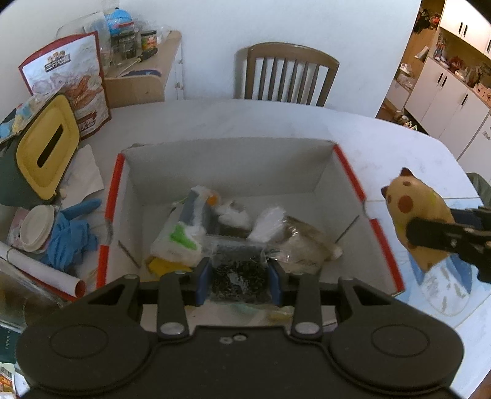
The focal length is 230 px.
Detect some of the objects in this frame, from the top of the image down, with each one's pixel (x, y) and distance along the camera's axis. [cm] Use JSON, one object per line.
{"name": "brown wooden chair", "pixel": [276, 51], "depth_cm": 82.9}
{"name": "white cabinet", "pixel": [397, 94], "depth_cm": 210.4}
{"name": "white cardboard box", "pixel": [313, 179], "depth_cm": 33.4}
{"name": "clear plastic bag", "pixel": [233, 220], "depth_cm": 29.0}
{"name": "clear plastic bag", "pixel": [269, 226], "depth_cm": 27.7}
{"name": "blue rubber glove", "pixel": [70, 238], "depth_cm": 24.4}
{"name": "clear plastic bag", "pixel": [304, 248], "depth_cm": 26.5}
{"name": "clear plastic bag", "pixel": [240, 273], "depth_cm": 13.8}

